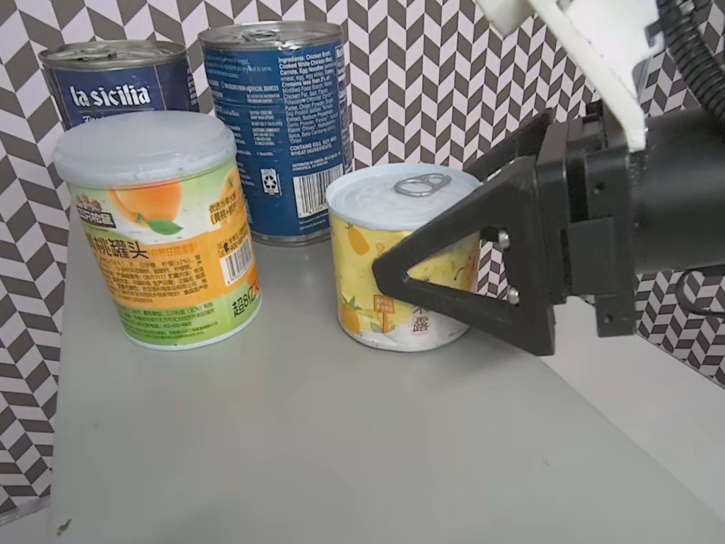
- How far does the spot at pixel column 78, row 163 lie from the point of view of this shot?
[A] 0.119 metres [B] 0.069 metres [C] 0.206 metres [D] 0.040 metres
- C
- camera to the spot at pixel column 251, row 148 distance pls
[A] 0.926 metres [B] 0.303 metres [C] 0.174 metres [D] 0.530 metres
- B
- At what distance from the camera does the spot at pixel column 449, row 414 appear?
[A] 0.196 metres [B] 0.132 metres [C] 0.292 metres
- A
